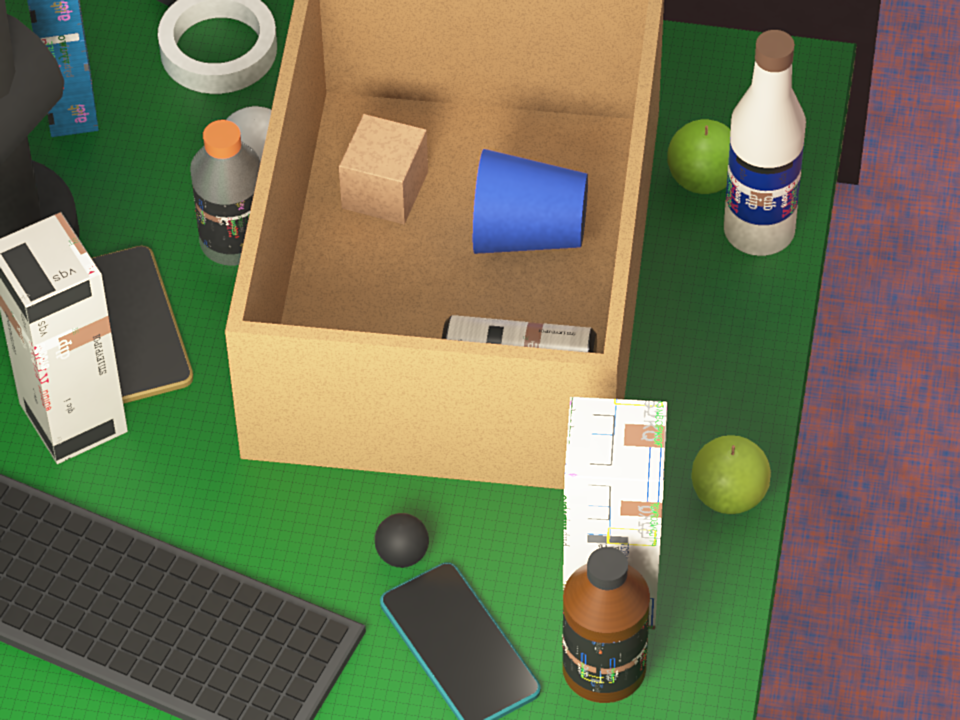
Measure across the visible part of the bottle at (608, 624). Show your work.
Physical size ≈ 6.3 cm
Endpoints: (563, 623), (648, 625)
Apparent size = √((648 - 563)² + (625 - 623)²) = 85 px
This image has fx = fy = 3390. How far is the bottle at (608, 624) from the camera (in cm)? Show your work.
Depth = focal length × physical size / apparent size = 3390 × 6.3 / 85 = 251.3 cm
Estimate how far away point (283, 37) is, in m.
2.994
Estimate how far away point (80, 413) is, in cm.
269.1
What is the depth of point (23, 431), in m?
2.745
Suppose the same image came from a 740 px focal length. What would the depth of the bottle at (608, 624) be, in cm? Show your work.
Depth = focal length × physical size / apparent size = 740 × 6.3 / 85 = 54.8 cm
